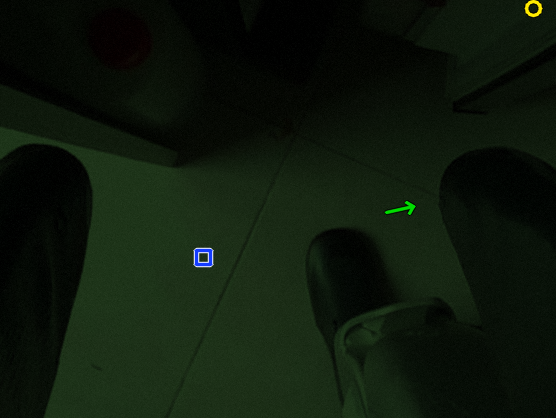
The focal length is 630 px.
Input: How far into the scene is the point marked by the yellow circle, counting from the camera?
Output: approx. 42.1 centimeters
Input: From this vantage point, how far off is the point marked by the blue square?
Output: approx. 67.1 centimeters
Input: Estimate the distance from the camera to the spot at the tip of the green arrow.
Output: approx. 65.9 centimeters
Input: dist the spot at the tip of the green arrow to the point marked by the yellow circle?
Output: approx. 27.3 centimeters
